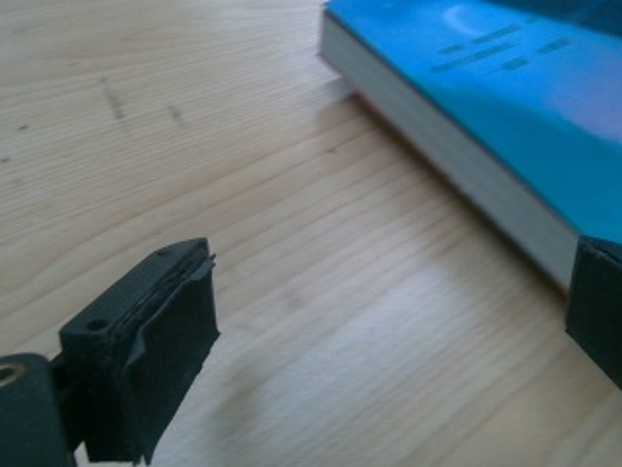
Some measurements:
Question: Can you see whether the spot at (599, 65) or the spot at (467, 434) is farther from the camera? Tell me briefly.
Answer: The spot at (599, 65), it's more distant.

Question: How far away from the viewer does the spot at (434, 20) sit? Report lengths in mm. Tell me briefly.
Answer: The depth is 170 mm.

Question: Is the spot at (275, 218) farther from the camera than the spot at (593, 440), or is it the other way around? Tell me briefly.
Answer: The spot at (275, 218), by depth.

